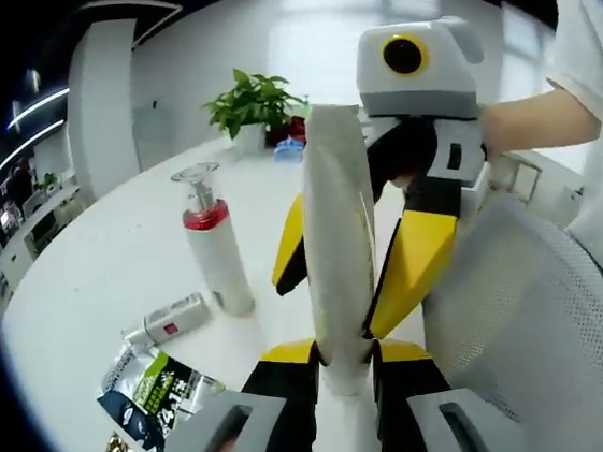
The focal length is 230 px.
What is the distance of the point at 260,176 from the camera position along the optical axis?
64.7 cm

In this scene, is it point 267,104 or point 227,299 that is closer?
point 227,299

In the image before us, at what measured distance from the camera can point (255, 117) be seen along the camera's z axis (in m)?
0.754

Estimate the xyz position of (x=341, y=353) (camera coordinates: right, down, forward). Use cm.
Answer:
(1.6, 5.8, 9.0)

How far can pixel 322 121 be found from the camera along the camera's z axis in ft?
0.217

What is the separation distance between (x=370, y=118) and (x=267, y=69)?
7.544ft

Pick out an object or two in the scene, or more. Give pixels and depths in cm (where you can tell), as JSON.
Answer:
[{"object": "white pump bottle", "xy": [215, 258], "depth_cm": 19.7}, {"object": "white table", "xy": [102, 267]}, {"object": "potted plant", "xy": [254, 103], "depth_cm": 75.4}, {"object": "white squeeze tube", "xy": [336, 216], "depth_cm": 7.1}, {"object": "small tube", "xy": [172, 320], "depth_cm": 20.8}]

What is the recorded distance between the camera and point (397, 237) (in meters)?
0.083

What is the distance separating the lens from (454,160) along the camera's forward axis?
0.095 m

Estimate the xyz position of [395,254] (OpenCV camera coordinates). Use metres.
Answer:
(0.035, 0.011, 0.080)

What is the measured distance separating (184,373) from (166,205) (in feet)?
1.558

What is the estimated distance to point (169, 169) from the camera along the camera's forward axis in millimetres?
867

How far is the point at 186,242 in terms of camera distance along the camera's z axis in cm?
38.1

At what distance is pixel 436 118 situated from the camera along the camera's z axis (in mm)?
115

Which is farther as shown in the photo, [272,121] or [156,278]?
[272,121]

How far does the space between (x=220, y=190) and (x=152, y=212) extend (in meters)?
0.202

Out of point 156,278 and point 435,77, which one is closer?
point 435,77

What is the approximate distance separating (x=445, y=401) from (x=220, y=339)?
231mm
